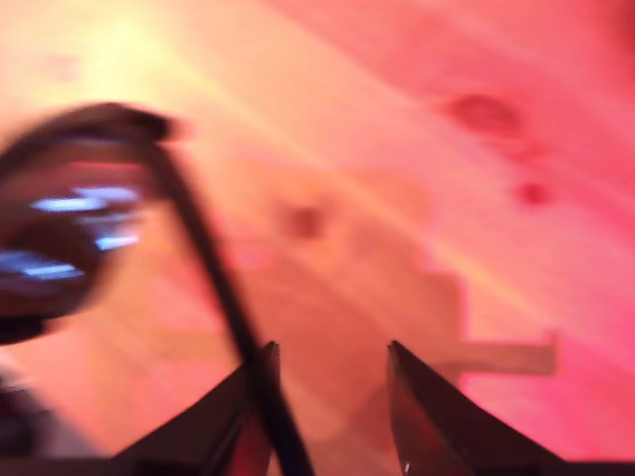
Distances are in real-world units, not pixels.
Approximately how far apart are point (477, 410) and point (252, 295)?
0.540 ft

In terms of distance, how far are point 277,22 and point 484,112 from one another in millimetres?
111

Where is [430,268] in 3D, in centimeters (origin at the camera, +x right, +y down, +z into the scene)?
(5.2, 1.4, 23.1)

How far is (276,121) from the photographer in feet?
0.828

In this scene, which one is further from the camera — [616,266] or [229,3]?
[229,3]

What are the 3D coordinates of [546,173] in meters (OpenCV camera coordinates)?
(0.102, -0.029, 0.225)

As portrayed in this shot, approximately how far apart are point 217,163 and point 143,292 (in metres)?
0.075

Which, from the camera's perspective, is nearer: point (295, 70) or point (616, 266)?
point (616, 266)

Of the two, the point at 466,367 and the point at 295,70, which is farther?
the point at 295,70

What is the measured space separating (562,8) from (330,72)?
0.108 m

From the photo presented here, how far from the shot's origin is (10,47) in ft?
0.943

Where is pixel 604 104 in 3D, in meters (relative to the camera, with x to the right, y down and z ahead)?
(0.126, -0.059, 0.223)

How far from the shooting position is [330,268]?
0.787 feet

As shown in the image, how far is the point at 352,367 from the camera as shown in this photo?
234 mm

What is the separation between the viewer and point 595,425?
0.213m

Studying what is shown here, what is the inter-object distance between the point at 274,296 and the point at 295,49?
0.122 meters

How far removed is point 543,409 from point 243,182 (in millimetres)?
173

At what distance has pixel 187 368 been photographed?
248mm

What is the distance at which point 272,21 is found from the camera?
0.258m

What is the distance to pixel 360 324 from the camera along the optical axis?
0.770ft

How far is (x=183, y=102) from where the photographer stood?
263 millimetres
